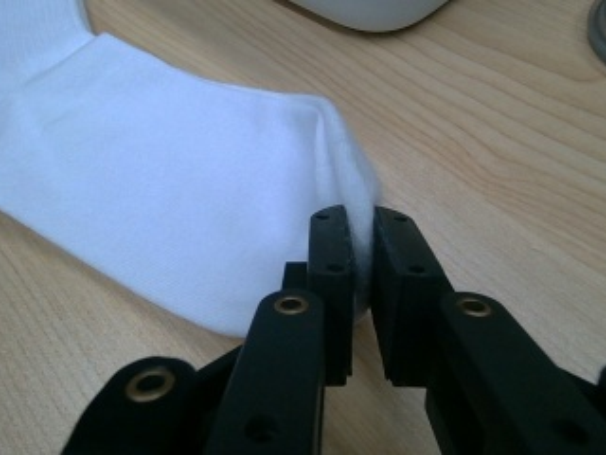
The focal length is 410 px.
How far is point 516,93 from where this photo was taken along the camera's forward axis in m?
0.156

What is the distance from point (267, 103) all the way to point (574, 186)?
11.1cm

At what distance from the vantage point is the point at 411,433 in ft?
0.332

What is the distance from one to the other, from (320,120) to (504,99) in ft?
0.246

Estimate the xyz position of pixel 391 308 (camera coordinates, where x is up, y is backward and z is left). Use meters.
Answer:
(-0.015, -0.077, -0.017)

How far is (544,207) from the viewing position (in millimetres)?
130

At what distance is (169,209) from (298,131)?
0.050 metres

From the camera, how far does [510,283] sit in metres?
0.118

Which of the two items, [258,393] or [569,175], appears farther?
[569,175]

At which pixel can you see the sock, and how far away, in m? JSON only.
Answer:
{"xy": [158, 200], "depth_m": 0.133}

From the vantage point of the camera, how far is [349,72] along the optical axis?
17.1 cm

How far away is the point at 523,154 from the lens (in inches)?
5.56

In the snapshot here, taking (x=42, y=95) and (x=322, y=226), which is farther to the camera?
(x=42, y=95)

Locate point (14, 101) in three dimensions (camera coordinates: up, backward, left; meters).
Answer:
(0.051, -0.172, 0.117)

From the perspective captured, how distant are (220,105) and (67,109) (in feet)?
0.208

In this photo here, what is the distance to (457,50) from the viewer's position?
0.173m

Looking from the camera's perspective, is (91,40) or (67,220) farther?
(91,40)

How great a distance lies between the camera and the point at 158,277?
0.369 ft
